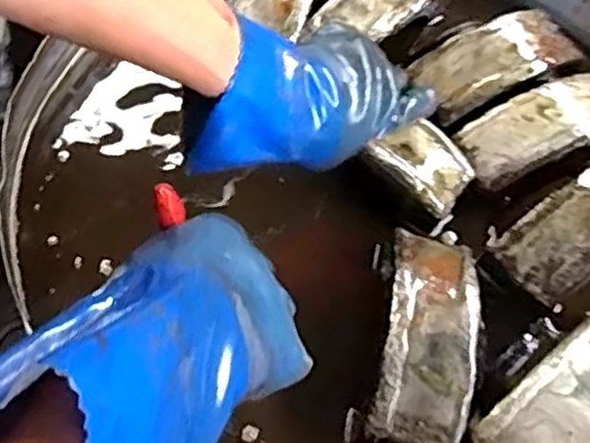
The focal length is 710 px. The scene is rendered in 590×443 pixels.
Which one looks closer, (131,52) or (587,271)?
(131,52)

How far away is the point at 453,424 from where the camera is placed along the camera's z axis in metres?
0.48

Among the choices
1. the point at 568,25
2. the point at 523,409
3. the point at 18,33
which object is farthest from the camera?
the point at 18,33

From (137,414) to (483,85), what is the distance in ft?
1.50

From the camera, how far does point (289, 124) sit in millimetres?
498

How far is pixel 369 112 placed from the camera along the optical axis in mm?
544

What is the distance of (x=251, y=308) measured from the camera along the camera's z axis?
346mm

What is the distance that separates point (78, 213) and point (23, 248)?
4.9 cm

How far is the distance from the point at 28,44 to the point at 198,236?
57.6cm

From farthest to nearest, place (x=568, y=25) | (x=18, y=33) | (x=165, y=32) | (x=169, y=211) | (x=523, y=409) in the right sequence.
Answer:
(x=18, y=33)
(x=568, y=25)
(x=523, y=409)
(x=165, y=32)
(x=169, y=211)

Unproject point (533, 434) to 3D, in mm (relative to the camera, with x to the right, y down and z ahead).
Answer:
(143, 130, 494)

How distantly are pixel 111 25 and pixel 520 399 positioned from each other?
0.35 meters

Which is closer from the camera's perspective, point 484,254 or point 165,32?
point 165,32

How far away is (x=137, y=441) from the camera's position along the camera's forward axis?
260 millimetres

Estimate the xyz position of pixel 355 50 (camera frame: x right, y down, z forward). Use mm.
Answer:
(44, -129, 543)

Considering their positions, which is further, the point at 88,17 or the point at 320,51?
the point at 320,51

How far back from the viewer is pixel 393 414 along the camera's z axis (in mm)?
480

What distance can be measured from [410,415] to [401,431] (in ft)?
0.04

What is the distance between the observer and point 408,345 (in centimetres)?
49.7

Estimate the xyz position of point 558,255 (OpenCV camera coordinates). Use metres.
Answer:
(0.186, 0.022, 0.566)

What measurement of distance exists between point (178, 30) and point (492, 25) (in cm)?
35.3

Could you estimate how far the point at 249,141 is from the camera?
493 mm

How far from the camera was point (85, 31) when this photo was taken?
38.5cm
